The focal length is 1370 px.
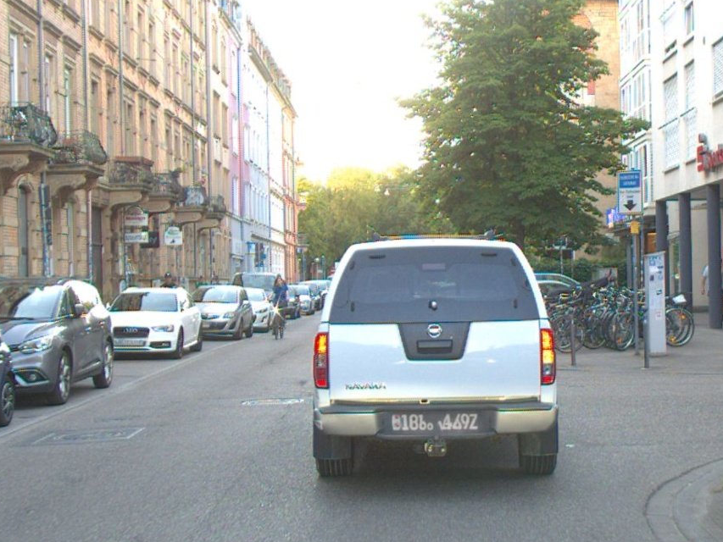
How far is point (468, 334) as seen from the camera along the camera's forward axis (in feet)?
30.8

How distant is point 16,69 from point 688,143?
657 inches

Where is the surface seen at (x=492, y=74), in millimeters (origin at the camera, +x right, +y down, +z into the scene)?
(4102, -5889, 42722)

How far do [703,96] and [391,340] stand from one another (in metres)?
23.5

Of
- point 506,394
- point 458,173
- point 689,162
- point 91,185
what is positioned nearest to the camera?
point 506,394

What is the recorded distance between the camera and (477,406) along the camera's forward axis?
9.44 m

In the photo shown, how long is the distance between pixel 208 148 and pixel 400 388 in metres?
59.7

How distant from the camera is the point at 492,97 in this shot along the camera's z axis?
4499cm

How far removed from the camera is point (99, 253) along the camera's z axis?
4385 centimetres

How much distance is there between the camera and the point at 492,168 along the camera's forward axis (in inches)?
1696

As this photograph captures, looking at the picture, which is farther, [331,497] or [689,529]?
[331,497]

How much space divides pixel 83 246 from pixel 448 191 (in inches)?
486

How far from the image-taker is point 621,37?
58.9 meters

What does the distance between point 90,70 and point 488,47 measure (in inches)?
494

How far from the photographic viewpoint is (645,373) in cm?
2060

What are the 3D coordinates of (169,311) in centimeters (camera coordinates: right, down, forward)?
(-408, 82, 2949)

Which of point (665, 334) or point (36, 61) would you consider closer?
point (665, 334)

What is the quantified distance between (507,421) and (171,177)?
138 ft

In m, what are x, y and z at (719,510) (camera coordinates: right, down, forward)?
(2.33, 1.49, 8.79)

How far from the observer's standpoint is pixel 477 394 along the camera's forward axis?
939 centimetres

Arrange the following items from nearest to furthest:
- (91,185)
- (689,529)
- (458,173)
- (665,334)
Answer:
(689,529) → (665,334) → (91,185) → (458,173)

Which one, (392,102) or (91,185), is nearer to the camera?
(91,185)

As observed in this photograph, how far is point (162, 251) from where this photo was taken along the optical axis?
5410 cm
